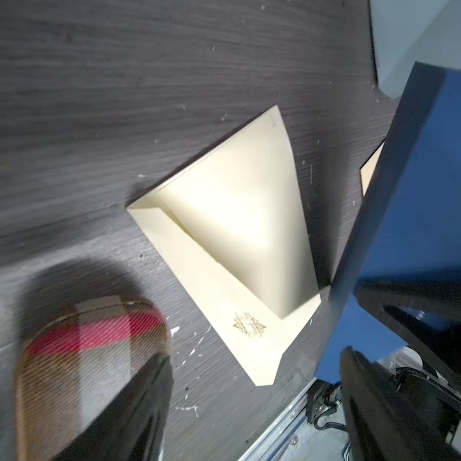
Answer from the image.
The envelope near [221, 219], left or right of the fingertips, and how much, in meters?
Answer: 0.019 m to the left, approximately.
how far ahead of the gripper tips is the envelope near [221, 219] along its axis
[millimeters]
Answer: That'd be 81 mm.
